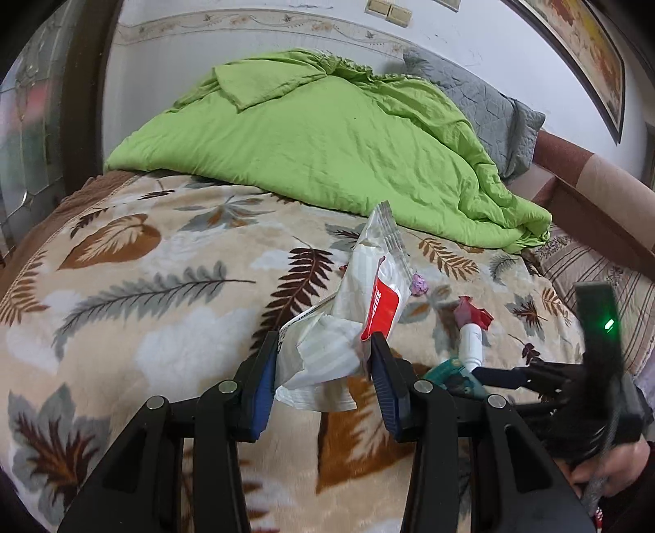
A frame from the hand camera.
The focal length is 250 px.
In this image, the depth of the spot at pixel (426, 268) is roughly 39.8 cm.
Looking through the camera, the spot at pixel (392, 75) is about 61.3 cm away.
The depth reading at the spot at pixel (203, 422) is 5.7 cm.
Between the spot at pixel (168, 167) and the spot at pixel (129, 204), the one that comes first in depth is the spot at pixel (129, 204).
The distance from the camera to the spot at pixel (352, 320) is 11.1 cm.
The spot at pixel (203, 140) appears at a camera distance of 40.8 cm.
